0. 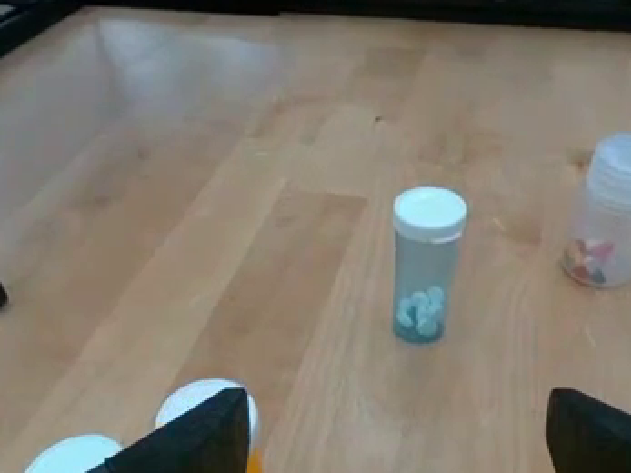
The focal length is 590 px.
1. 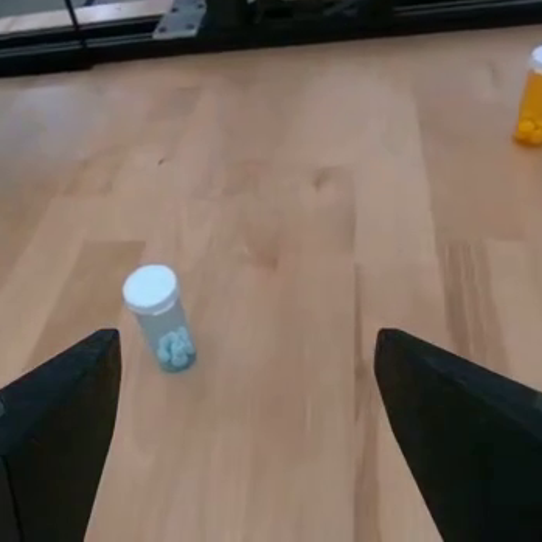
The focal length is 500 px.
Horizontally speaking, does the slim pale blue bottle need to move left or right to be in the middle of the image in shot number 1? Right.
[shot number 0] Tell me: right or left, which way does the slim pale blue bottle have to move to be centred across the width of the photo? Left.
